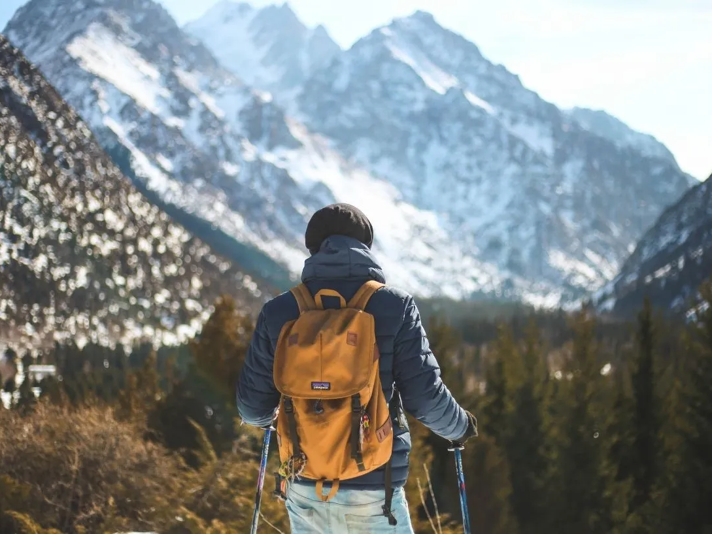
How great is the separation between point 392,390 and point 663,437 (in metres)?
22.8

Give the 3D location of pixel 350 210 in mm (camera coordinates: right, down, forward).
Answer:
(-36, -344, 4293)

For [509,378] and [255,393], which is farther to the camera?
[509,378]

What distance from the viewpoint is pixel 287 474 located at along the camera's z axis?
4.05 m

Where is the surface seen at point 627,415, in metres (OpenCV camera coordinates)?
(9.25, 5.07, 24.45)

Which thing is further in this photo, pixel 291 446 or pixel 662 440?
pixel 662 440

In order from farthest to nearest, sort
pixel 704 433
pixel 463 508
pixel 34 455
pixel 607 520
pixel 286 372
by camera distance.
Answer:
pixel 607 520 > pixel 704 433 > pixel 34 455 > pixel 463 508 > pixel 286 372

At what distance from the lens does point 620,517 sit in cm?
2174

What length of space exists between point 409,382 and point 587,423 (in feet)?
69.9

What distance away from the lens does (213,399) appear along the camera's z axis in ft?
108

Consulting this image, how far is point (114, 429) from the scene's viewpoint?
10141mm

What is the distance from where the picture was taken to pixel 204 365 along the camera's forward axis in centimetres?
3227

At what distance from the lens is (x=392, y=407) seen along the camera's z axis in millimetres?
4186

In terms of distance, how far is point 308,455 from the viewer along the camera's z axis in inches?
155

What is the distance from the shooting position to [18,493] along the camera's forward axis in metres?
8.18

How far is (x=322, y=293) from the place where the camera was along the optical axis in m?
4.04

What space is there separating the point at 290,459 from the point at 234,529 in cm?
401

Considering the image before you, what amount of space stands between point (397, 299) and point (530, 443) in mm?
27179

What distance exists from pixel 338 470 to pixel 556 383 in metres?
35.1

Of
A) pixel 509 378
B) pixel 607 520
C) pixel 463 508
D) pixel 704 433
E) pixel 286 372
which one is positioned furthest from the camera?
pixel 509 378

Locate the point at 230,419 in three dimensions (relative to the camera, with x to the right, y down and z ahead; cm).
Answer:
(-571, 695, 3208)

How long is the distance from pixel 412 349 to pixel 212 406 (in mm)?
30336

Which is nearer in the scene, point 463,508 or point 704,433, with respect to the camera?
point 463,508
